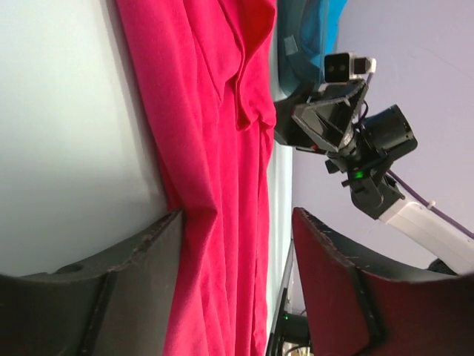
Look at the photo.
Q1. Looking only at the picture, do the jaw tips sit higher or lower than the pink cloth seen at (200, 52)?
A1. lower

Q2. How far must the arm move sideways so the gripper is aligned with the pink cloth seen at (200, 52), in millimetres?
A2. 19 mm to the left

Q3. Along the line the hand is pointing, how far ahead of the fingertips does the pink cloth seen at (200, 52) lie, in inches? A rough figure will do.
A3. approx. 3 in

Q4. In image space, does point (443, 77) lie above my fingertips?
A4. yes

